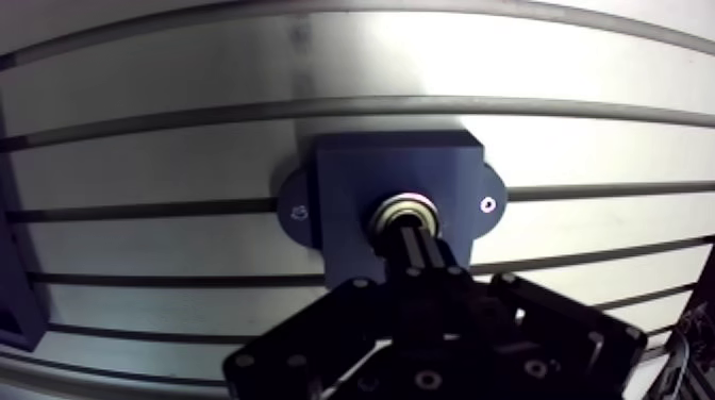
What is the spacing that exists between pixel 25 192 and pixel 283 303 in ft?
0.599

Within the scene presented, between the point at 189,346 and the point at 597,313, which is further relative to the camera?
the point at 189,346

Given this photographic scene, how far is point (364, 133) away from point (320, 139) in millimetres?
20

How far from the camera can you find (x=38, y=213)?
21.3cm

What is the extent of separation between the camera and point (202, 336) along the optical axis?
260 mm

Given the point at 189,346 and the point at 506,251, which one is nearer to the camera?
the point at 506,251

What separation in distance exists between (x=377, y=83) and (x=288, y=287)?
127mm

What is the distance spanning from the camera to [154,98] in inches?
7.10

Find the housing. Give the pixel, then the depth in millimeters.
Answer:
(361,181), 179 millimeters

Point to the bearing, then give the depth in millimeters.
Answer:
(402, 198), 178 millimeters

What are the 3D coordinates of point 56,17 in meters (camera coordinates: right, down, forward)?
(-0.147, -0.096, 0.156)

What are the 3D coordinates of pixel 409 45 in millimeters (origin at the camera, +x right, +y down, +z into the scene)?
(30, -72, 174)

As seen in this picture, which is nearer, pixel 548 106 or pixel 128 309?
pixel 548 106

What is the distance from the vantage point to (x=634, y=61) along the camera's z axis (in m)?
0.175

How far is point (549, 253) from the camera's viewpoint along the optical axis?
23.1cm

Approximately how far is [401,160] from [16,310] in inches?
10.68

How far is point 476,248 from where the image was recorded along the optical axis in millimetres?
226

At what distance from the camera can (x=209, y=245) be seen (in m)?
0.221

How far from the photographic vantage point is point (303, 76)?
7.07 inches
